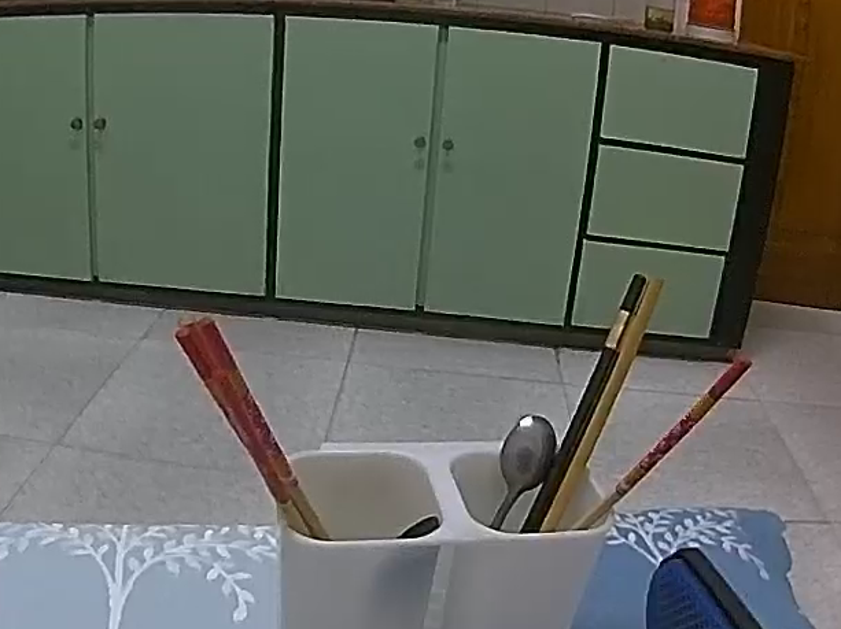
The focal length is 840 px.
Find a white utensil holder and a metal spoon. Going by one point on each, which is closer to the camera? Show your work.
White utensil holder: at (350, 594), depth ~ 34.9 cm
Metal spoon: at (526, 458), depth ~ 40.6 cm
Compare the depths: 34.9 < 40.6
Closer to the camera: white utensil holder
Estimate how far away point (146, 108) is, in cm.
195.3
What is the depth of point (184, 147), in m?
1.98
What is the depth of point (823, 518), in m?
1.37
